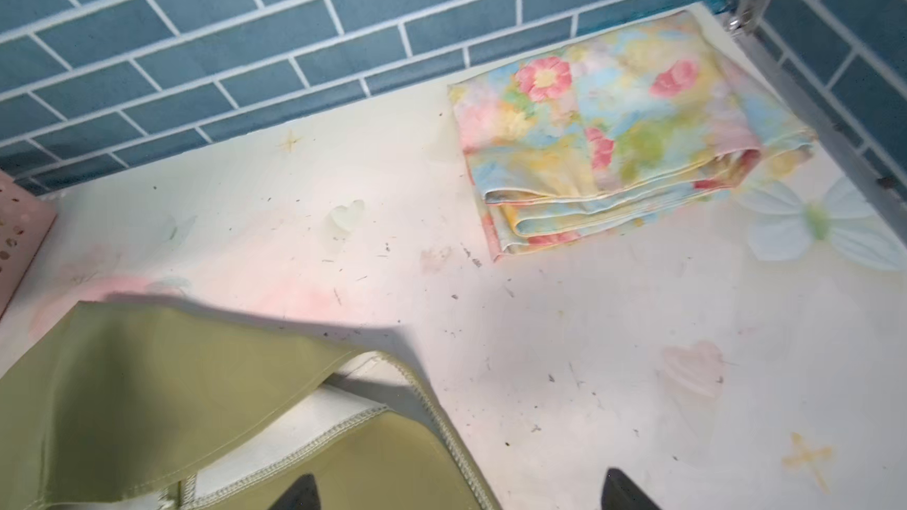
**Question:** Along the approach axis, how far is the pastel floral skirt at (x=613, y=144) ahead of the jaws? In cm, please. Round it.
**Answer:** 24 cm.

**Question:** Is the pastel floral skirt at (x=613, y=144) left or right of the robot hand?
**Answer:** Right.

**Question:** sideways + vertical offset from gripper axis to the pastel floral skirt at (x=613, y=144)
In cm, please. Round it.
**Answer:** Right: 13 cm, then up: 6 cm.

